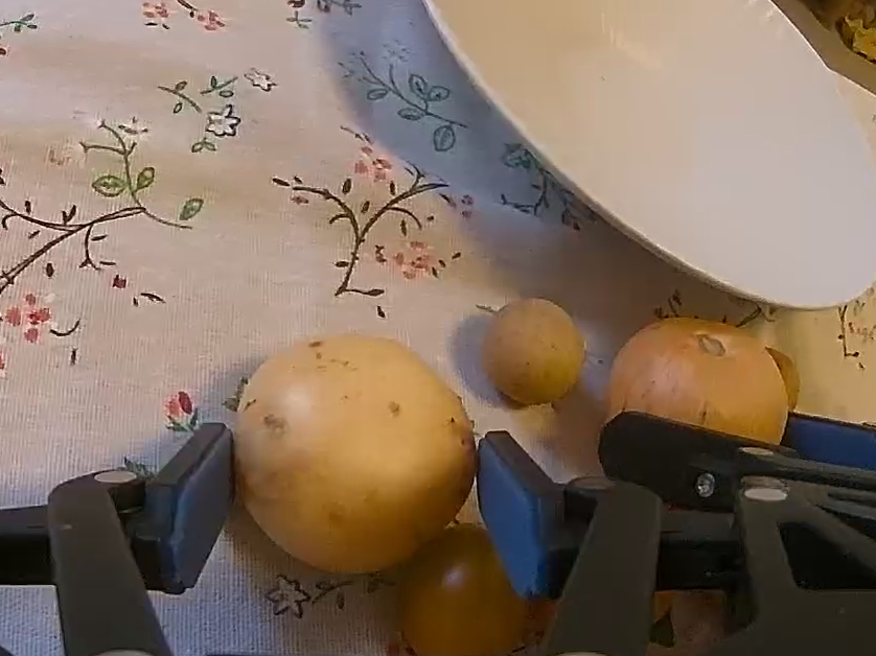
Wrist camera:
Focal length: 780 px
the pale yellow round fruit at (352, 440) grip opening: 5 centimetres
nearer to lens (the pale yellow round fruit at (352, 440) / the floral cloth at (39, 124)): the pale yellow round fruit
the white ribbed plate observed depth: 30 centimetres
